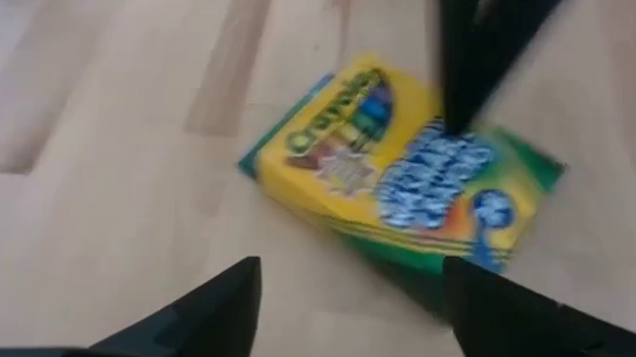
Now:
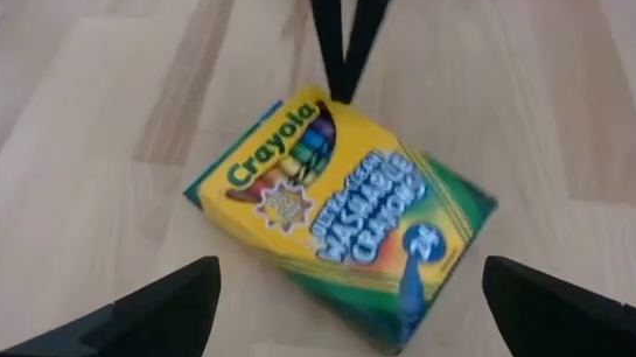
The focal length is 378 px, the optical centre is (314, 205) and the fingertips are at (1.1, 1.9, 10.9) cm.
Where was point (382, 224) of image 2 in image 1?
[447, 191]
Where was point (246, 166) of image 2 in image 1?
[304, 133]
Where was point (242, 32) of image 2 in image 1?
[286, 5]
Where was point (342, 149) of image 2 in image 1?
[402, 117]
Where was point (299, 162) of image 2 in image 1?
[358, 129]
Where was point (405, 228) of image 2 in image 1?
[472, 194]
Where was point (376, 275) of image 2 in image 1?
[443, 241]
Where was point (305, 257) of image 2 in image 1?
[370, 222]
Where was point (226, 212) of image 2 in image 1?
[287, 179]
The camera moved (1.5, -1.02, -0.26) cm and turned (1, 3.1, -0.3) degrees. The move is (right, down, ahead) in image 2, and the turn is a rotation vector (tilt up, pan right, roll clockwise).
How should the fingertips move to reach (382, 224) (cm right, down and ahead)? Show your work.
Match in image 1: (447, 191)
Lens distortion: small
Corrected for the turn = (447, 191) rotated by (-1, -3.1, 0.3) degrees = (424, 198)
Disparity in x = 424 − 382 = 42 px
Pixels from centre = 424 − 314 = 110 px
Depth = (focal length × move right − pixels from centre × move ahead) ÷ disparity = (378 × 1.5 − 110 × (-0.26)) ÷ 42 = (567 − (-28.6)) ÷ 42 = 595.6 ÷ 42 = 14.2 cm
Right of the camera = (x − centre x) × depth ÷ focal length = (382 − 314) × 14.2 ÷ 378 = 2.6 cm
Down from the camera = (y − centre y) × depth ÷ focal length = (224 − 205) × 14.2 ÷ 378 = 0.7 cm
From the fingertips = (right, down, depth) − fingertips = (2.6, 0.7, 14.2) − (1.1, 1.9, 10.9) = (1.5, -1.2, 3.3) cm
Between the fingers? no
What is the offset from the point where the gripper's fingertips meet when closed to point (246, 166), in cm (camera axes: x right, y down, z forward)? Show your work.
Match in image 1: (304, 133)
Lens distortion: small
Corrected for the turn = (304, 133) rotated by (-1, -3.1, 0.3) degrees = (284, 140)
Disparity in x = 284 − 246 = 38 px
Pixels from centre = 284 − 314 = -30 px
Depth = (focal length × move right − pixels from centre × move ahead) ÷ disparity = (378 × 1.5 − (-30) × (-0.26)) ÷ 38 = (567 − 7.8) ÷ 38 = 559.2 ÷ 38 = 14.7 cm
Right of the camera = (x − centre x) × depth ÷ focal length = (246 − 314) × 14.7 ÷ 378 = -2.6 cm
Down from the camera = (y − centre y) × depth ÷ focal length = (166 − 205) × 14.7 ÷ 378 = -1.5 cm
From the fingertips = (right, down, depth) − fingertips = (-2.6, -1.5, 14.7) − (1.1, 1.9, 10.9) = (-3.7, -3.4, 3.8) cm
Between the fingers? no
